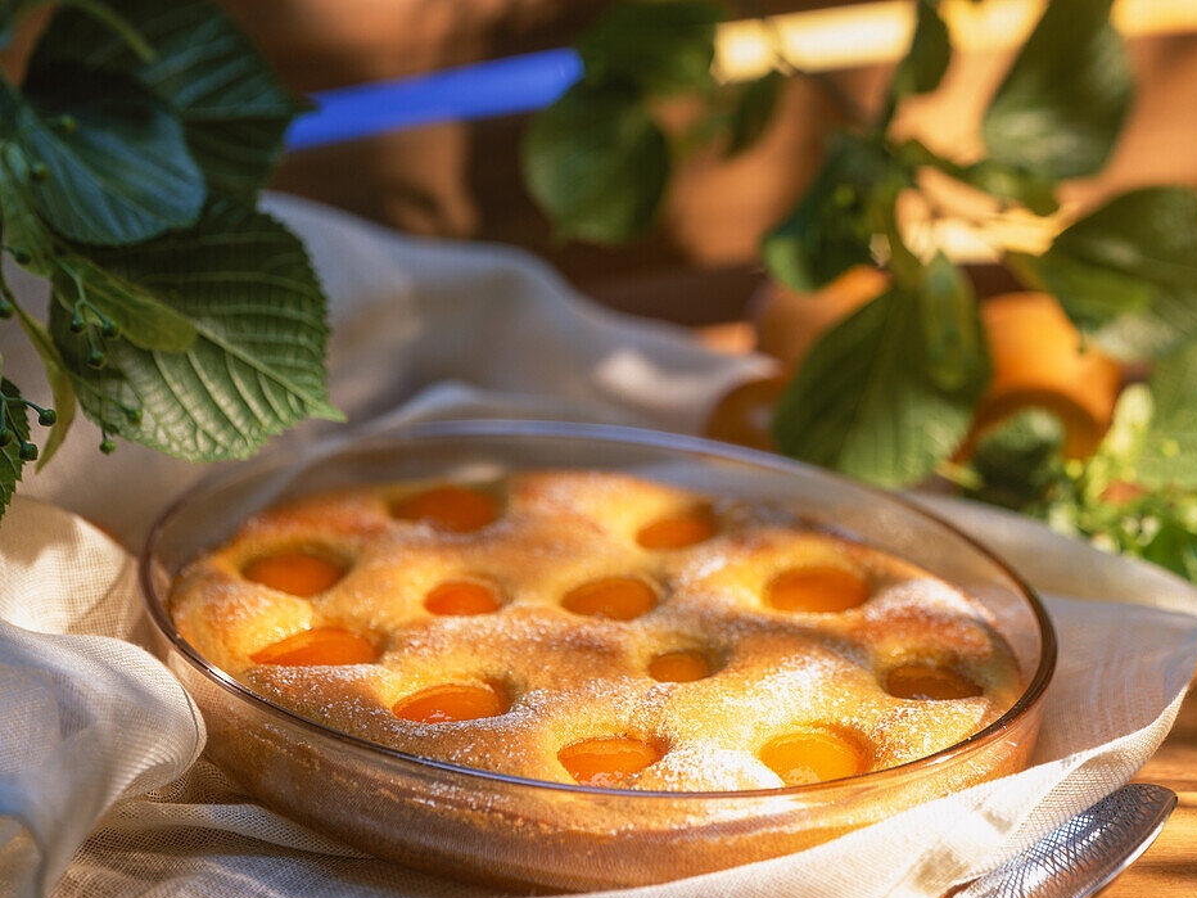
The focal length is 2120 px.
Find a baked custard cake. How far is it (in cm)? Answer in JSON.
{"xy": [594, 635], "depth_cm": 63.3}
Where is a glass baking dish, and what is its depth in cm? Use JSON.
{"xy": [542, 809], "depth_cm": 54.2}
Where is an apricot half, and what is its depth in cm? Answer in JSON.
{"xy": [319, 649], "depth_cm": 63.5}
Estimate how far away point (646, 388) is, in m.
0.856
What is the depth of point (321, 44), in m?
0.851
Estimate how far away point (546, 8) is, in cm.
91.3
